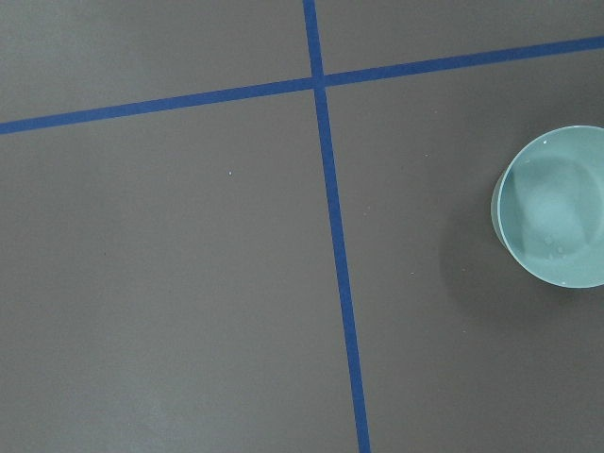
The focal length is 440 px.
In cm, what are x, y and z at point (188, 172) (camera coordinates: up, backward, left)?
(4.9, -38.4, 10.0)

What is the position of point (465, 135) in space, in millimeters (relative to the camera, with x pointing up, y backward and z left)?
(79, -372, -139)

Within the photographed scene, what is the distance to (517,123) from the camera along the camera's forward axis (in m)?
0.369

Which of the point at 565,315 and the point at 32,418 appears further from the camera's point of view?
the point at 32,418

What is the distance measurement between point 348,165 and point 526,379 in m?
0.238

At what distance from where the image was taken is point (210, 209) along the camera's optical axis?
1.260ft

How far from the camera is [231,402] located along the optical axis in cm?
38.8

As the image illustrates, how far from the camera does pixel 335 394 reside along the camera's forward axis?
38.3cm

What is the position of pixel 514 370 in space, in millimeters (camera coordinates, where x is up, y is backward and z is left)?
(-122, -374, -182)

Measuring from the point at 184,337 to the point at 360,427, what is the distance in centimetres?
17.4

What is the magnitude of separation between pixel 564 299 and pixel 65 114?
0.463 metres

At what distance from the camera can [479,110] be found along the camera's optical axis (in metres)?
0.370

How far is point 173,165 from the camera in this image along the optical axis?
1.261ft

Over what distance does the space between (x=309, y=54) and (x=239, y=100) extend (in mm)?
72

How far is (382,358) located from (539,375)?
0.134m

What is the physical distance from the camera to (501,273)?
0.373 metres

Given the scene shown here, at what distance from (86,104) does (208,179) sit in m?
0.128

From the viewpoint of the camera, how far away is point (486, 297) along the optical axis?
37.4 centimetres

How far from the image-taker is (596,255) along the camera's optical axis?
0.363 metres
